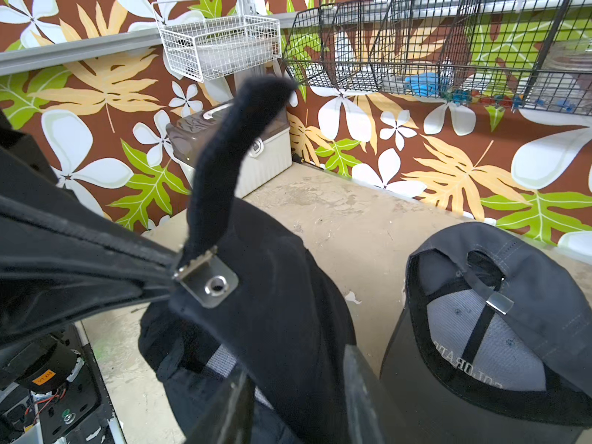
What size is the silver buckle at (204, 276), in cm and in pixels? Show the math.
Physical size ≈ 1.7 cm
Endpoints: (192, 259), (222, 301)
Size in the image = √((222 − 192)² + (301 − 259)²) = 52 px
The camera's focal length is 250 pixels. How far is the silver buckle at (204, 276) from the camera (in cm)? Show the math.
Distance = focal length × physical size / size in the image = 250 × 1.7 / 52 = 8.2 cm
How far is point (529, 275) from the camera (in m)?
0.281
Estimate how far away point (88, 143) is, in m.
0.585
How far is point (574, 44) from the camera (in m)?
0.342
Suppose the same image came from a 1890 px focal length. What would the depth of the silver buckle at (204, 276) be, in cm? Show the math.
Distance = focal length × physical size / size in the image = 1890 × 1.7 / 52 = 61.8 cm
